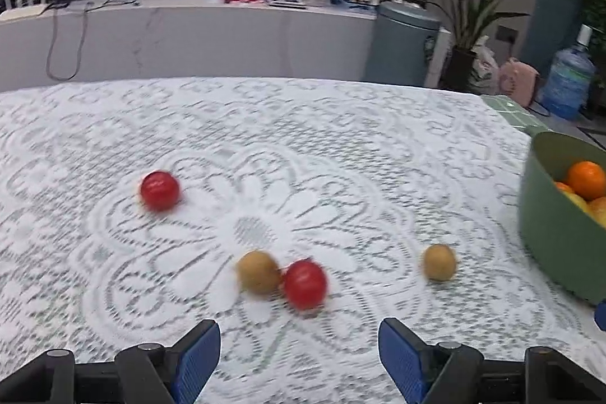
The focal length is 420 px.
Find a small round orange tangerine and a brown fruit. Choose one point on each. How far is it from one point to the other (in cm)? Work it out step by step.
Small round orange tangerine: pixel (587, 179), depth ~ 34.6 cm
Brown fruit: pixel (257, 269), depth ~ 25.1 cm
Difference across the image ~ 32.4 cm
Depth difference = 34.6 - 25.1 = 9.5 cm
Distance = sqrt(difference across the image**2 + depth difference**2) = sqrt(32.4**2 + 9.5**2) = 33.8 cm
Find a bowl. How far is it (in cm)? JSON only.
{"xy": [575, 251], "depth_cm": 26.7}
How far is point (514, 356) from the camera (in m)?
0.25
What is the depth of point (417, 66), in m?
1.47
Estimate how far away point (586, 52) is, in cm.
186.5
